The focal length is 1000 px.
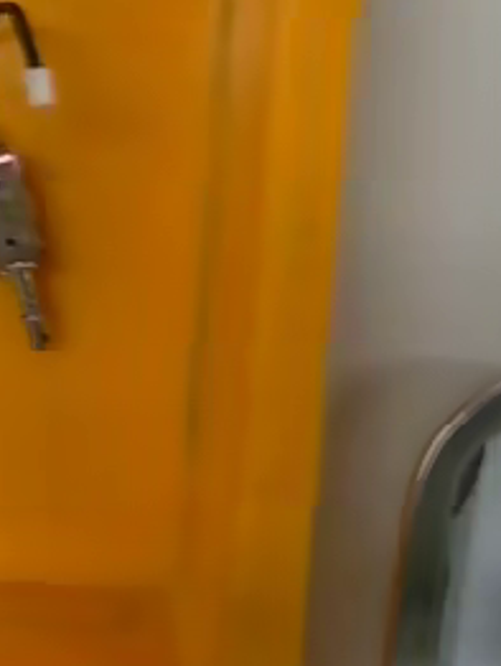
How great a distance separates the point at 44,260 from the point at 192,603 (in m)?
0.10

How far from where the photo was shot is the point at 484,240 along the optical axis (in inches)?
11.15

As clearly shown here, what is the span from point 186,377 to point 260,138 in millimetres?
85

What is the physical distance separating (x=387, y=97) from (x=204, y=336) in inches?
3.19

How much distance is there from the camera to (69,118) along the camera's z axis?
26.0 centimetres

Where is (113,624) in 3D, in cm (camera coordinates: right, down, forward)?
(-3.7, 7.9, 26.8)

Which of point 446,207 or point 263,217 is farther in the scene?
point 446,207

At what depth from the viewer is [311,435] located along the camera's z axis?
0.707ft

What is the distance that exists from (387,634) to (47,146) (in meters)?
0.16

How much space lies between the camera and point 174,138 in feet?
0.87

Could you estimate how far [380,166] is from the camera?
0.28m

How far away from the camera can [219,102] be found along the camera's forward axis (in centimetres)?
26.5

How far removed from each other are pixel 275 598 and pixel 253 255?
75 mm

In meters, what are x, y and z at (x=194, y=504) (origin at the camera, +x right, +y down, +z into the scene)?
(-0.016, 0.048, 0.282)

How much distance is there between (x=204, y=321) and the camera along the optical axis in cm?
27.4

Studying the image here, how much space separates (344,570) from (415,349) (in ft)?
0.22

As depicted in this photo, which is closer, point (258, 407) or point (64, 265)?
point (258, 407)

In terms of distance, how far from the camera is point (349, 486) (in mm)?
290

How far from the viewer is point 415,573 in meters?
0.27

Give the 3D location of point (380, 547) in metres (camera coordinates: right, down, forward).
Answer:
(0.037, 0.062, 0.294)
